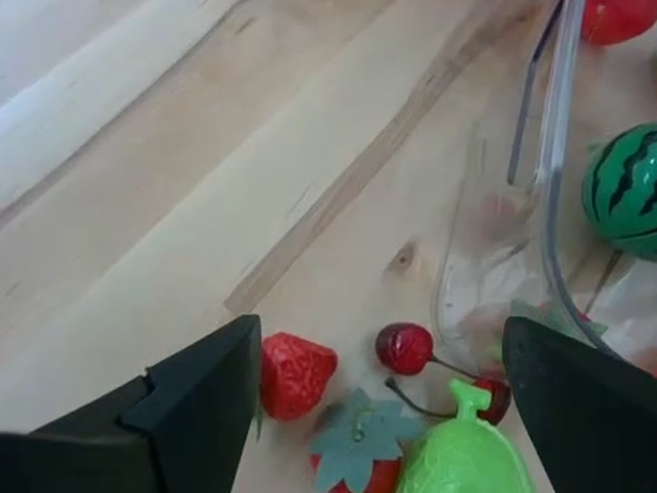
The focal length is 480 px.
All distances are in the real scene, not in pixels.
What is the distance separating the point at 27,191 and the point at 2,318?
0.177 feet

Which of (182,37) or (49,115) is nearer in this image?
(49,115)

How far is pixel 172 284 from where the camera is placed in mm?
201

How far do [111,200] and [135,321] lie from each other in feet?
0.178

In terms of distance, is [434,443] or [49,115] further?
[49,115]

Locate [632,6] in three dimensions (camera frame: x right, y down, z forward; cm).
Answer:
(15.9, -12.5, 24.4)

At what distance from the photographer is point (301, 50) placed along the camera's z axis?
246mm

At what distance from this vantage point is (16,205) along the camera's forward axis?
0.662 feet

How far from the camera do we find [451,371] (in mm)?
205

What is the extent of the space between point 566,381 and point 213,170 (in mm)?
177

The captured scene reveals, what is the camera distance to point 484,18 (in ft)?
0.891

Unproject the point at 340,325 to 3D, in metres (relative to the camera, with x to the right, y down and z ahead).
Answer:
(0.005, 0.034, 0.205)

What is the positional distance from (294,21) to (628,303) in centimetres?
22.1

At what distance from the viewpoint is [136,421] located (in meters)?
0.060

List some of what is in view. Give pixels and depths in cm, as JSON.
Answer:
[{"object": "lime-green pear", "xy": [462, 462], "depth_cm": 16.0}, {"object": "cherry", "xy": [403, 344], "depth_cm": 18.7}]

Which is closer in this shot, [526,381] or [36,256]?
[526,381]

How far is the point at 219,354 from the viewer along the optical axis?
0.083 m

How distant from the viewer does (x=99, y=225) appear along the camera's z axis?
8.04 inches
